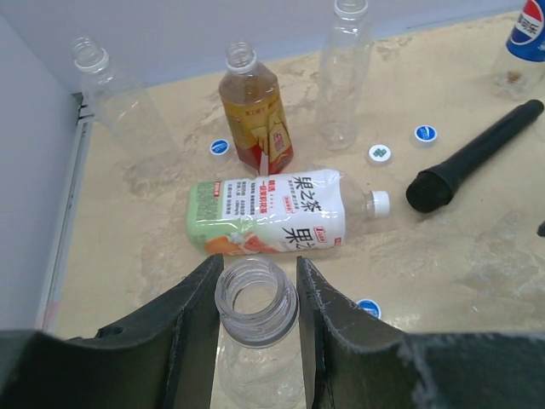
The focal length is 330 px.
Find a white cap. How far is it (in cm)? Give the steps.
Position in the image: (380, 202)
Edges: (380, 191), (380, 216)
Size in the image = 216 − 191 = 25 px
Actual size ≈ 2.8 cm
Depth = focal length × actual size ÷ size in the image = 330 × 2.8 ÷ 25 = 37.0 cm
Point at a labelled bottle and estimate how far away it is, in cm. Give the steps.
Position in the image: (272, 213)
Edges: (186, 219), (388, 203)
Size in the image = √((388 − 186)² + (219 − 203)²) = 203 px
Actual size ≈ 22.1 cm
Depth = focal length × actual size ÷ size in the image = 330 × 22.1 ÷ 203 = 35.9 cm
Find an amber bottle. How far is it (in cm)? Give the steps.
Position in the image: (255, 116)
Edges: (225, 116), (281, 100)
Size in the image = √((281 − 225)² + (116 − 100)²) = 58 px
Actual size ≈ 6.5 cm
Depth = focal length × actual size ÷ size in the image = 330 × 6.5 ÷ 58 = 37.0 cm
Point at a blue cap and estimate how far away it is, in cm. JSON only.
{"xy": [220, 146], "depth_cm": 48.5}
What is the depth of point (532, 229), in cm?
38.1
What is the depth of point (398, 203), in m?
0.420
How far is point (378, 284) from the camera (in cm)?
37.4
